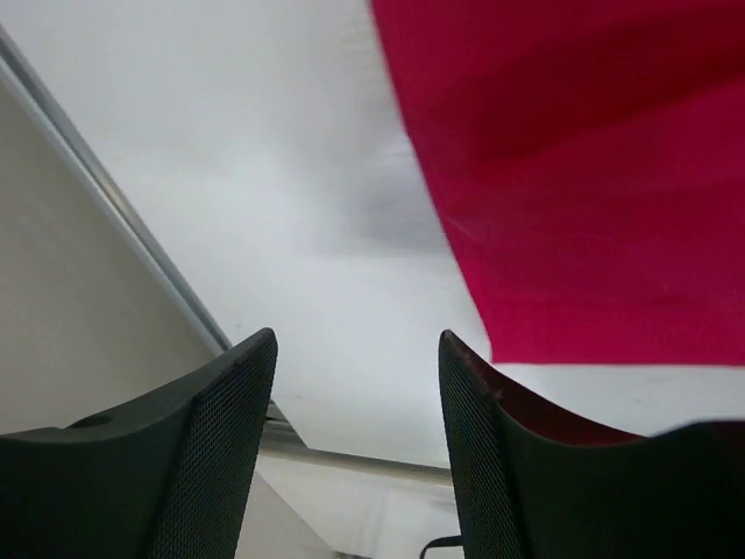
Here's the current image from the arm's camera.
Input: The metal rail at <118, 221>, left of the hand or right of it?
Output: left
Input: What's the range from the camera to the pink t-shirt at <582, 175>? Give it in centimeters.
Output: 14.4
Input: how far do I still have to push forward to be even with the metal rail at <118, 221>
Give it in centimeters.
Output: 9.1
